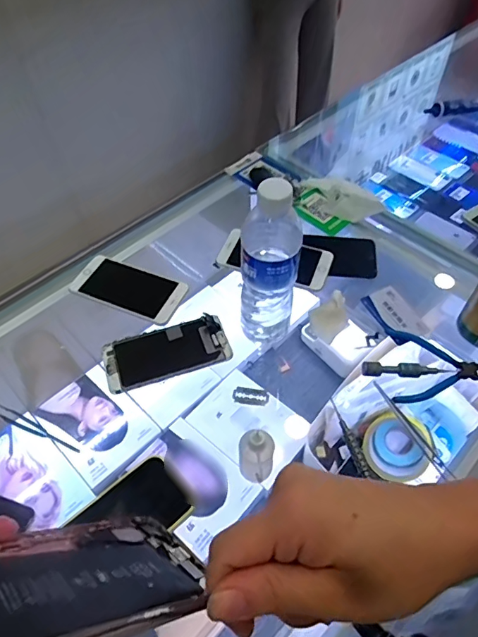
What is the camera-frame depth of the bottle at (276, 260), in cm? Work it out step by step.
Edge pixels: (273, 177), (273, 341)
Actual span parallel to the image plane ≈ 17.7 cm
Apparent span = 341 - 177 = 164 px
Focal length ≈ 460 px
Depth = focal length * actual span / apparent span = 460 * 17.7 / 164 = 49.6 cm
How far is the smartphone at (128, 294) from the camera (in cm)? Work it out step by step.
Edge pixels: (79, 273), (178, 307)
Actual span parallel to the image plane ≈ 14.6 cm
Apparent span = sqrt((178 - 79)^2 + (307 - 273)^2) = 105 px
Depth = focal length * actual span / apparent span = 460 * 14.6 / 105 = 64.0 cm
